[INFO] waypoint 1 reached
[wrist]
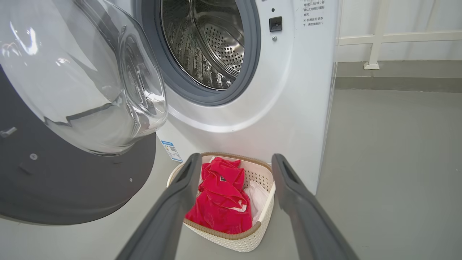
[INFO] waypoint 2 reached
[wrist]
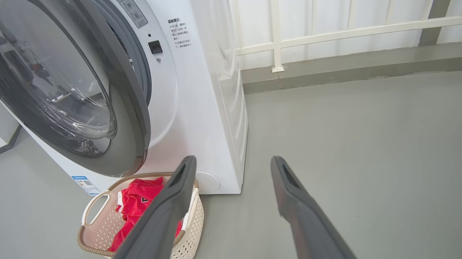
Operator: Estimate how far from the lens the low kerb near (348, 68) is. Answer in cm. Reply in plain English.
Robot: The low kerb near (348, 68) appears at a camera distance of 109.7 centimeters.
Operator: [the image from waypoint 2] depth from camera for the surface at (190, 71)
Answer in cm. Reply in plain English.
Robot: From the look of it, the surface at (190, 71) is 38.1 centimeters from the camera.
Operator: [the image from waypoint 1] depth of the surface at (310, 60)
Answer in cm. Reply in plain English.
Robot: The scene depth at the surface at (310, 60) is 29.7 centimeters.
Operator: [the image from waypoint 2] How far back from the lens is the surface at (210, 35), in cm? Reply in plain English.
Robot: The estimated depth of the surface at (210, 35) from the camera is 40.1 centimeters.
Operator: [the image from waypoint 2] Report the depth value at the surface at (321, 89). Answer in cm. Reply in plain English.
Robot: Seen from the camera, the surface at (321, 89) lies at a depth of 110.3 centimeters.
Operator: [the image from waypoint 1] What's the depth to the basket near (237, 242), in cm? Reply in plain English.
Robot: The distance from the camera to the basket near (237, 242) comes out to 38.8 centimeters.
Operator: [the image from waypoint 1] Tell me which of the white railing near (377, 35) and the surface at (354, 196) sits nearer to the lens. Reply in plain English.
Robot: Between the white railing near (377, 35) and the surface at (354, 196), the lens is nearest to the surface at (354, 196).
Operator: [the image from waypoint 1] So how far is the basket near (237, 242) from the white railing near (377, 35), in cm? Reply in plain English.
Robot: As the crow flies, the basket near (237, 242) to the white railing near (377, 35) is 120.6 centimeters.
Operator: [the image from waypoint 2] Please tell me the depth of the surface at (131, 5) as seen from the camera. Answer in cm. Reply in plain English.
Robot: Relative to the camera, the surface at (131, 5) sits at a depth of 34.5 centimeters.
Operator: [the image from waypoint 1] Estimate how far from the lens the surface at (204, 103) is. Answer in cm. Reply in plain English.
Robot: From the lens, the surface at (204, 103) is about 50.3 centimeters away.
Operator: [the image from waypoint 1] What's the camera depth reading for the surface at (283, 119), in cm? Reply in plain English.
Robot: Along the camera's viewing axis, the surface at (283, 119) is 39.6 centimeters out.
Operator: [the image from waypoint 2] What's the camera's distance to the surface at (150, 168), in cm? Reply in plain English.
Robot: From the lens, the surface at (150, 168) is about 56.4 centimeters away.
